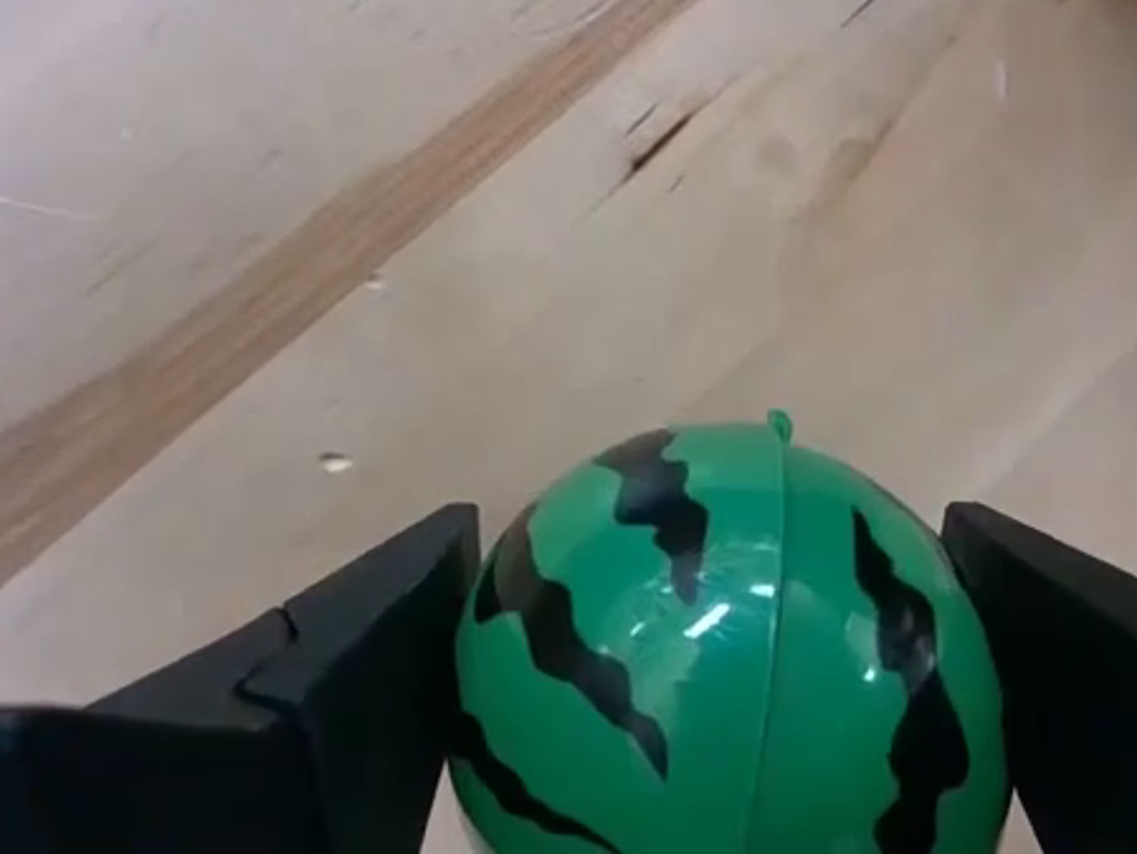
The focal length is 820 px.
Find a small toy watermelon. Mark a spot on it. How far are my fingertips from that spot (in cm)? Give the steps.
Where the fingertips would meet: at (729, 548), depth ≈ 11.0 cm
Small toy watermelon: at (730, 677), depth ≈ 6.7 cm
Forward = object depth - fingertip depth = 6.7 - 11.0 = -4.3 cm
Right of the fingertips ≈ -0.4 cm
Down from the fingertips ≈ 0.3 cm
Total distance = √(forward² + right² + down²) = √((-4.3)² + (-0.4)² + 0.3²) = 4.3 cm
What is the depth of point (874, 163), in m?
0.13
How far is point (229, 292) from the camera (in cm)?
10.7
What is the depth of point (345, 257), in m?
0.11
